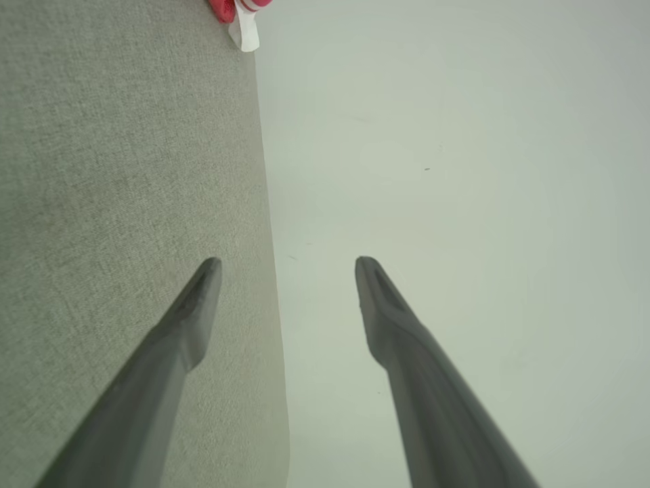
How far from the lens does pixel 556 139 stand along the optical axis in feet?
1.59

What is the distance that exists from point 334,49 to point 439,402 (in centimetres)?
51.8

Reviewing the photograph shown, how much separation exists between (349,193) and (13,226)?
46.9 centimetres

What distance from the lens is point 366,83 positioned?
0.49 meters

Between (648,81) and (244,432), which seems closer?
(244,432)

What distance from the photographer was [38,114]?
104 millimetres

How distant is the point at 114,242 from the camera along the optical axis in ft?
0.46

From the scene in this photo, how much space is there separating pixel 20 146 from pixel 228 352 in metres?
0.22

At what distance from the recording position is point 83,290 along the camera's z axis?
12.4 centimetres

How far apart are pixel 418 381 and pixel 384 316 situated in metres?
0.02

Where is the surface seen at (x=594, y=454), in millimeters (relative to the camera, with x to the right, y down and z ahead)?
(520, 406, 650)

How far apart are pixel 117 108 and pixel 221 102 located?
145 millimetres

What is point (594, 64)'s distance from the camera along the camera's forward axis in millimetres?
450

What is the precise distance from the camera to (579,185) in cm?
50.1

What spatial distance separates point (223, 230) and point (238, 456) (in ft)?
0.74

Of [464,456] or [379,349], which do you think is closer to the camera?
[464,456]

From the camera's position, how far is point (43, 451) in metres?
0.11

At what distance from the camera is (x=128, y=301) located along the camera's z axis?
0.489 feet

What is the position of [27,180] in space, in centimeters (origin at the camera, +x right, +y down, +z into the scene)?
(-10.2, -2.2, 10.1)

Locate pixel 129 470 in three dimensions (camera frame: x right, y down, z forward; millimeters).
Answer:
(-32, 38, 49)

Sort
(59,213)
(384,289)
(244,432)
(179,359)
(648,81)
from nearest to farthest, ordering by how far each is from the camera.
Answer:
(179,359)
(384,289)
(59,213)
(244,432)
(648,81)

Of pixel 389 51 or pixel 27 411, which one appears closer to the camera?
pixel 27 411

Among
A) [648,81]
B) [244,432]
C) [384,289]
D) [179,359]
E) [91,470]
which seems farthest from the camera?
[648,81]
